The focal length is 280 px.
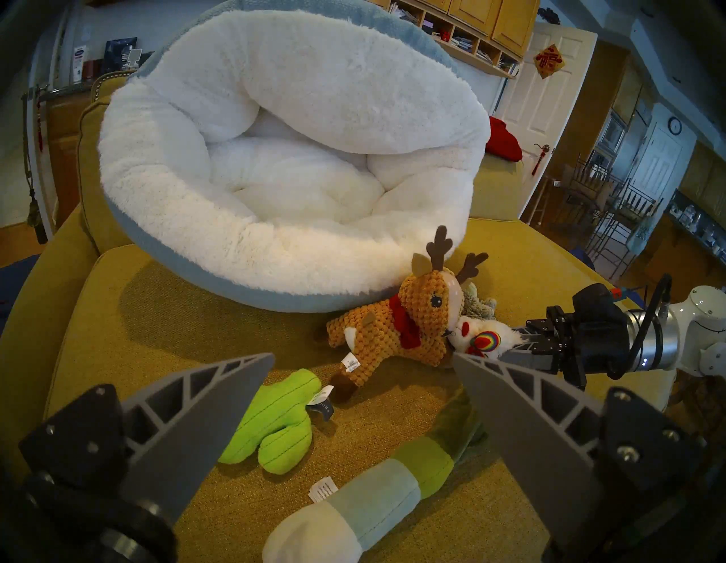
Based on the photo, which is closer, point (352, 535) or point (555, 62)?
point (352, 535)

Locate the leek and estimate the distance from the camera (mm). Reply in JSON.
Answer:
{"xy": [354, 499], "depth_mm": 166}

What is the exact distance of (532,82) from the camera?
2.07 metres

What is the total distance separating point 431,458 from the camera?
0.653 feet

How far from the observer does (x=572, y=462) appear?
51 millimetres

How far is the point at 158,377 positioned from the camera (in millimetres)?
247

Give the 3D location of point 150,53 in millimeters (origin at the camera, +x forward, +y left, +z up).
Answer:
(1111, 1145, 1236)

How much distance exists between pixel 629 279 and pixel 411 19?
12.104ft

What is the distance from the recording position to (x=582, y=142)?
8.485ft

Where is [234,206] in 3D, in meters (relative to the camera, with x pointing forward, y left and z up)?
(0.279, 0.134, 0.080)

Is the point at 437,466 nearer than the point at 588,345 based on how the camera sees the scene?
Yes

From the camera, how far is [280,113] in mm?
323

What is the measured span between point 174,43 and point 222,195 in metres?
0.17

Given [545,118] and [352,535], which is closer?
[352,535]

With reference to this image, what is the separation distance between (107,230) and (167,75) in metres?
0.34

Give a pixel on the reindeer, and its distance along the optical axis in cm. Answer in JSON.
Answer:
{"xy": [397, 330], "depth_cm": 27.9}

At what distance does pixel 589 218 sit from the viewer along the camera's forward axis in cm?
314.7

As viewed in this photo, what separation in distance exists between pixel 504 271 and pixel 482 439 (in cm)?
43.7

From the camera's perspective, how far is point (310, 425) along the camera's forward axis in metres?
0.22
